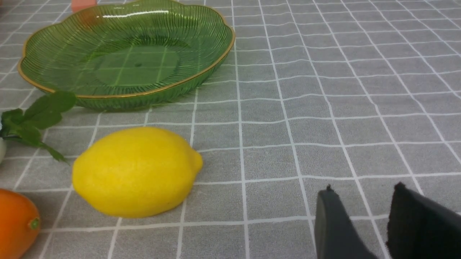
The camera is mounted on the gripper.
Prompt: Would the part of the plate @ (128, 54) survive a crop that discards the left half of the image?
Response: no

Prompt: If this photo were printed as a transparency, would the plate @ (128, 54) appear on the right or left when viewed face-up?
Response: left

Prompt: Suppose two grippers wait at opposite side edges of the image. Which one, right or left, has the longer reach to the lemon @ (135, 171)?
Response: right

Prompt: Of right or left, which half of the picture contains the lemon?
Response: left

